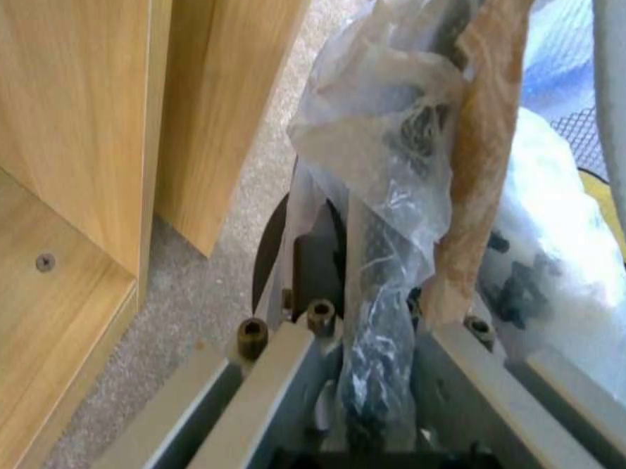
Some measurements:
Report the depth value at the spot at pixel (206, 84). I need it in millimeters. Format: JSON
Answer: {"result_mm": 288}
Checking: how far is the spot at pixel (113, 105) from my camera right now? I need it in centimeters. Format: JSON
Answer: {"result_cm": 18.8}
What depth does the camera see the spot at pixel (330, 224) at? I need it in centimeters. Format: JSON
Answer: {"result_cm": 12.6}
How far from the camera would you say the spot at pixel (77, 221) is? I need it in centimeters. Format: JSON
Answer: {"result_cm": 31.8}
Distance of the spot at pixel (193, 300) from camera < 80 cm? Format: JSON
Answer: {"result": true}
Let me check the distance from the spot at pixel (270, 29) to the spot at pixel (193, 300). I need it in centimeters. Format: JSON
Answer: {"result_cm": 31.1}
